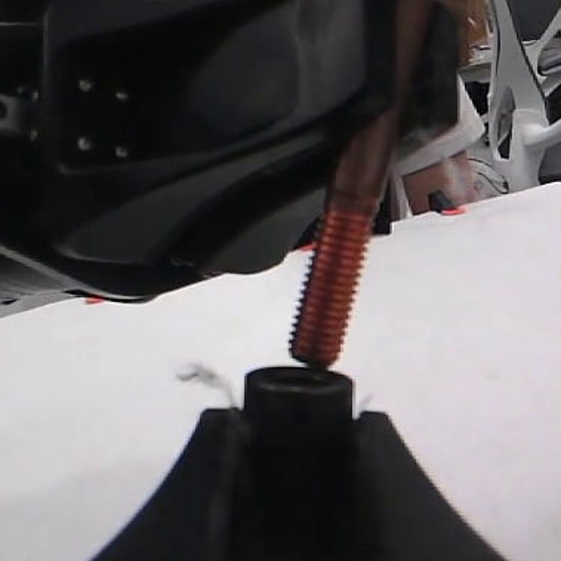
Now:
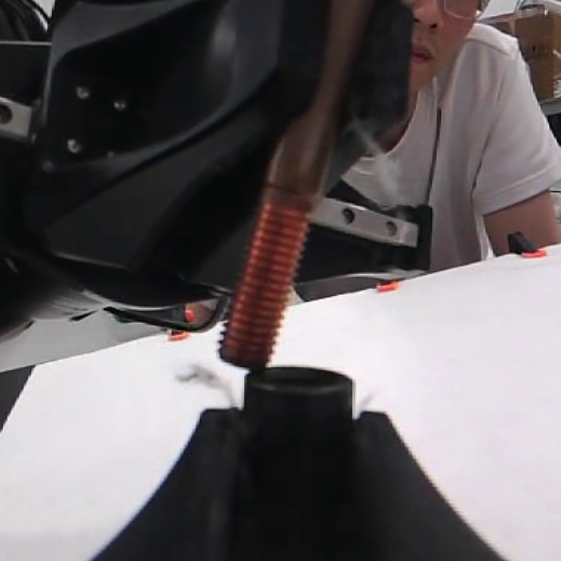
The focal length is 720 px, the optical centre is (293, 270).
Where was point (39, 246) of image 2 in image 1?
moved
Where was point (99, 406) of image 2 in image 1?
[12, 372]
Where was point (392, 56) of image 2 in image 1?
moved
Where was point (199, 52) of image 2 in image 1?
moved
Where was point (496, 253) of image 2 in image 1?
[416, 212]
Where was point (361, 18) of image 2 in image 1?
moved
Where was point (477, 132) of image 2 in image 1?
hidden
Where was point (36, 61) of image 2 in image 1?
moved
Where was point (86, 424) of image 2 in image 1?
out of view
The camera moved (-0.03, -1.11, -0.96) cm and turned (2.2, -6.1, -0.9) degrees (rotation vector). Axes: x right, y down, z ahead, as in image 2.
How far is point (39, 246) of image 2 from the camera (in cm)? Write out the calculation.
Match in image 1: it moved, so can't triangulate
Depth ~ 15.4 cm
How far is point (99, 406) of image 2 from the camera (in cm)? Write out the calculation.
Match in image 1: (12, 372)
Lens distortion: small
Without the rotation = (12, 372) rotated by (-2.2, 6.1, 0.9) degrees = (94, 393)
Parallax in y = 393 - 406 = -13 px
Pixels from centre = 393 - 270 = 123 px
Depth = (focal length * move down - pixels from centre * move ahead) / parallax = (720 * (-1.11) - 123 * (-0.96)) / (-13) = (-799.2 - (-118.08)) / (-13) = -681.12 / (-13) = 52.4 cm
